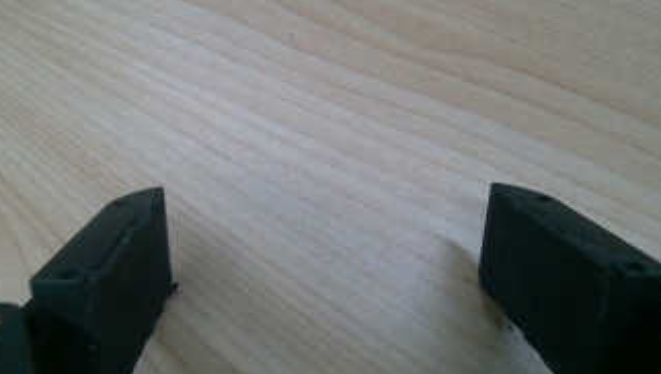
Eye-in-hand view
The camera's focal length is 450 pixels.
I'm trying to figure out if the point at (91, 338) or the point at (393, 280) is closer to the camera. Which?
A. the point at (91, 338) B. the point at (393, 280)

A

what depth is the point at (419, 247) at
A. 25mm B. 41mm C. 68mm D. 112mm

D

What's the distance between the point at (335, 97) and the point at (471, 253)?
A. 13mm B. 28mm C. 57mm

C

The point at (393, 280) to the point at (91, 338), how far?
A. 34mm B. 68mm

B

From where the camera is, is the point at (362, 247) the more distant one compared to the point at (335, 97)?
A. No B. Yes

A

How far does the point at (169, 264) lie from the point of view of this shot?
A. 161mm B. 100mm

B

